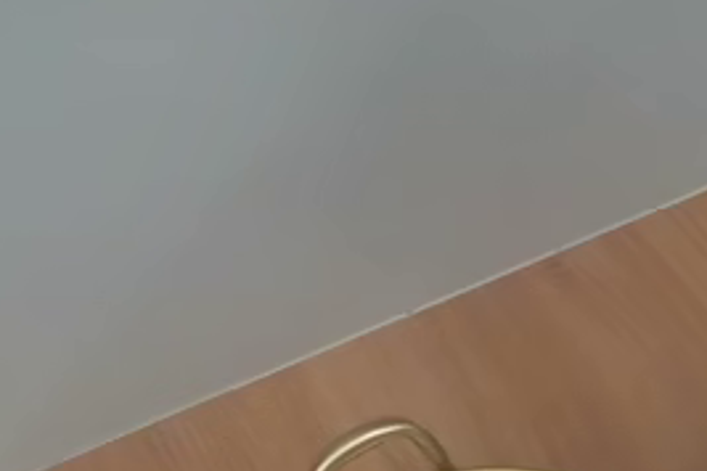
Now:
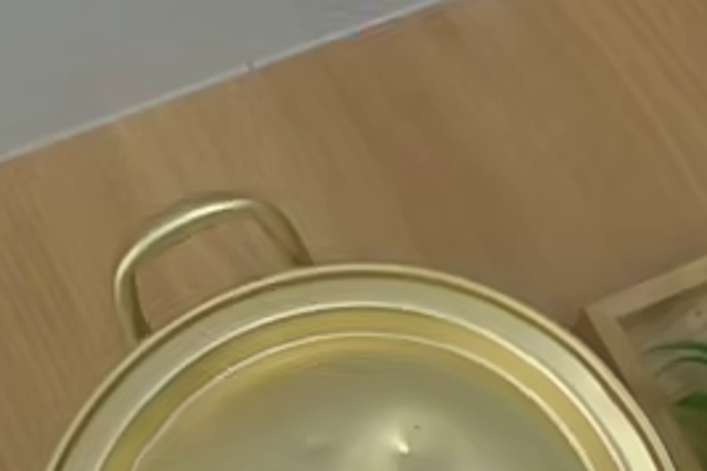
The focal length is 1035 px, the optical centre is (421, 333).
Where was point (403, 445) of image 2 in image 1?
out of view
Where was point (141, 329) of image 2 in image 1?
out of view
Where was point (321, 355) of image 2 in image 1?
out of view
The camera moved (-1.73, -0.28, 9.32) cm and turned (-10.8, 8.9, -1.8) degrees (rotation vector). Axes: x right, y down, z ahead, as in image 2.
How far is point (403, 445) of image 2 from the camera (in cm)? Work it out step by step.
Same point in image 1: out of view, so can't triangulate
Depth ≈ 27.0 cm
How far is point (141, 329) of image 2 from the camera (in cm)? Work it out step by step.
Same point in image 1: out of view, so can't triangulate
Depth ≈ 28.1 cm
